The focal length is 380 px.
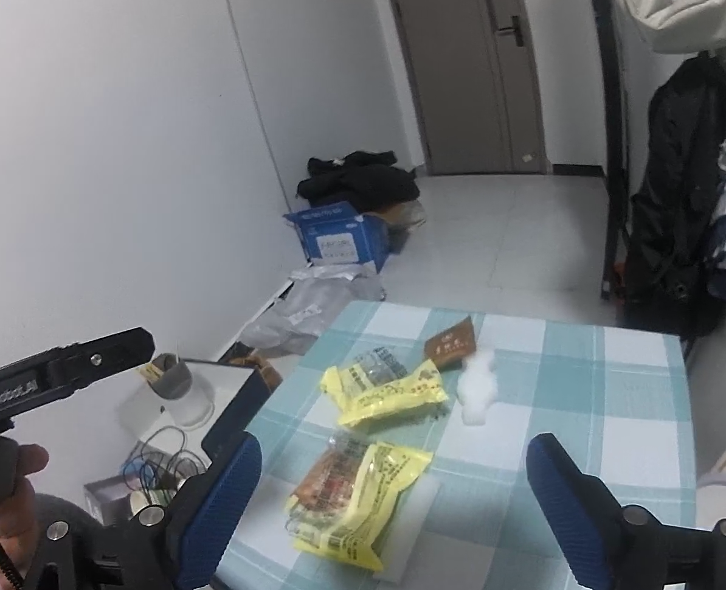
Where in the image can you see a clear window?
(356, 489)

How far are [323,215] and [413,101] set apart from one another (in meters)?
1.481

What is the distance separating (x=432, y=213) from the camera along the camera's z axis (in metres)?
1.941

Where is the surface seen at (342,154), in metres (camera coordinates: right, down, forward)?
(-0.108, -0.689, 1.752)

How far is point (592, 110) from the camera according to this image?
1.809 meters

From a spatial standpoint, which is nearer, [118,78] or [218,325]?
[118,78]

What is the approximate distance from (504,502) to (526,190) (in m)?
2.085

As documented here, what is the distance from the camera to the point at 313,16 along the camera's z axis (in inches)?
56.49

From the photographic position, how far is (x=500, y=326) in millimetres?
417

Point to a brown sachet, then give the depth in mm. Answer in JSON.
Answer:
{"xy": [451, 345], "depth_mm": 384}

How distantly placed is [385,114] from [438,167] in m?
0.608

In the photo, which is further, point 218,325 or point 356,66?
point 356,66

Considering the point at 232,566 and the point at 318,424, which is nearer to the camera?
the point at 232,566

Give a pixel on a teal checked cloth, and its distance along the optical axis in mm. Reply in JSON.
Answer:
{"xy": [568, 429], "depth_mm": 279}

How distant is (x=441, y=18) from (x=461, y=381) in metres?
2.487

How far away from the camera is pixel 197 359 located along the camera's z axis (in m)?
1.072

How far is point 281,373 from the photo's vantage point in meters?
1.113

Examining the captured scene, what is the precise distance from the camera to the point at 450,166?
2.506m

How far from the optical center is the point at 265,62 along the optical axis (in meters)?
1.228

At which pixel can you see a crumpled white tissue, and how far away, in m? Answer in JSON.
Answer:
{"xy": [477, 390], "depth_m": 0.323}

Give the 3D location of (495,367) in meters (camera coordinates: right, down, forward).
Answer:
(0.137, 0.074, 0.367)
